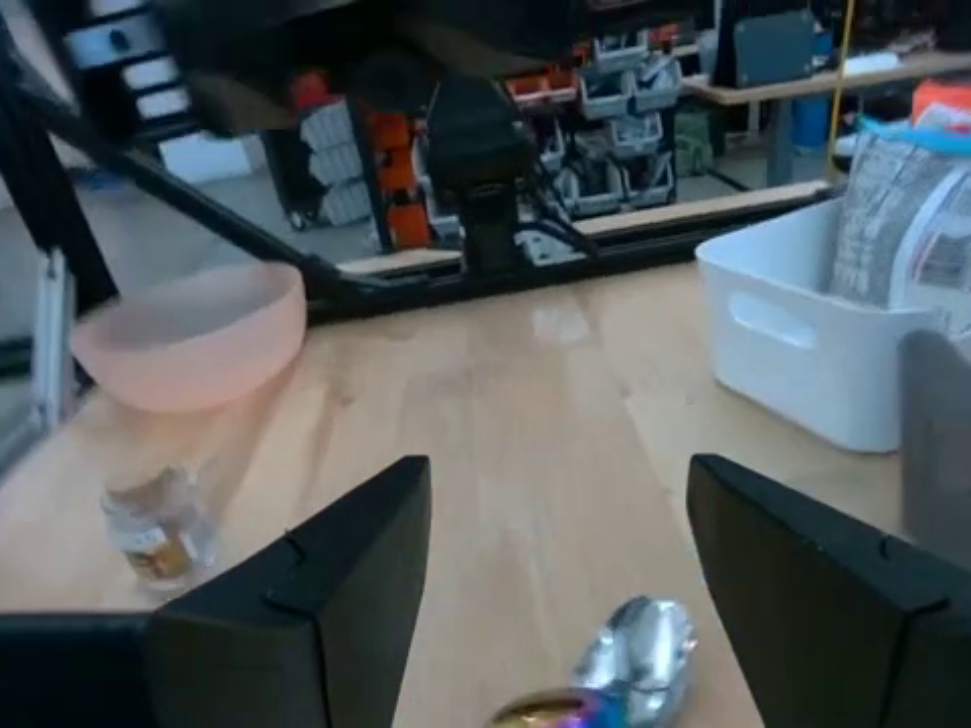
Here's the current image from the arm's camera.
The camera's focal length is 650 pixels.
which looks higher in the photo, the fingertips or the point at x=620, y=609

In the photo, the fingertips appear higher than the point at x=620, y=609.

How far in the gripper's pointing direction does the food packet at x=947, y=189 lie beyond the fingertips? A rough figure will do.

The forward distance from the fingertips along the approach axis to the food packet at x=947, y=189 is 10 inches.

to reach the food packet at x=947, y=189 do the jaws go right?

yes

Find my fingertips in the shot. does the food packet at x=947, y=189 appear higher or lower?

In the shot, the food packet at x=947, y=189 appears higher than the fingertips.

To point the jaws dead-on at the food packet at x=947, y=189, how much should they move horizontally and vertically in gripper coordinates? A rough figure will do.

Aligning the claw with the food packet at x=947, y=189 in the gripper frame takes 9 inches to the right and 1 inch up.

